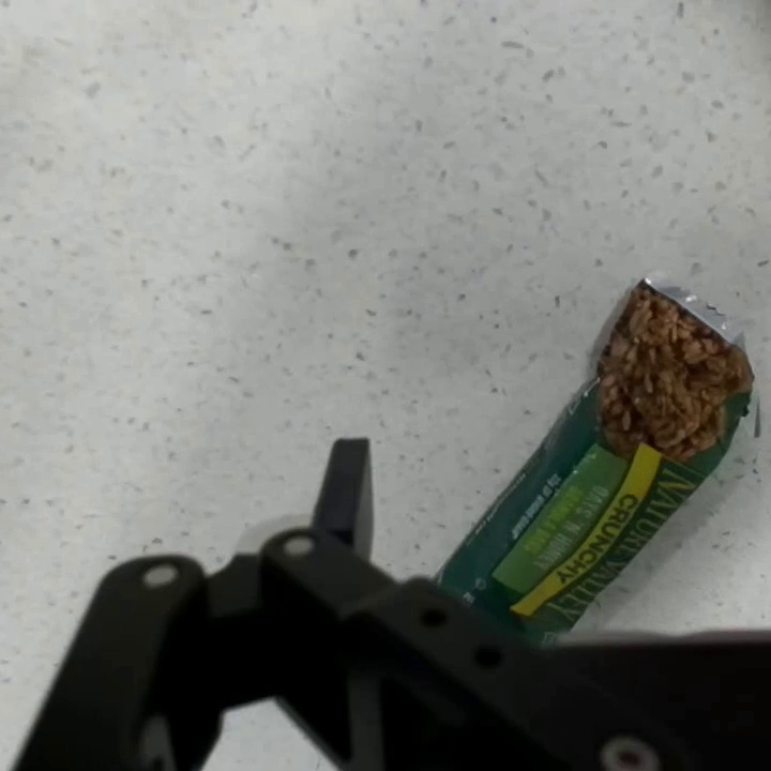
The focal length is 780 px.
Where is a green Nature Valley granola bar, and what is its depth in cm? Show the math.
Position in the image: (630, 451)
Endpoints: (551, 429), (673, 513)
Span in pixels = √((673 − 551)² + (513 − 429)²) = 148 px
Actual span ≈ 4.2 cm
Depth = focal length × actual span / span in pixels = 780 × 4.2 / 148 = 22.1 cm
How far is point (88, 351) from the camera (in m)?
0.21
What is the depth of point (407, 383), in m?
0.23
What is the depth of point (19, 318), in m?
0.21
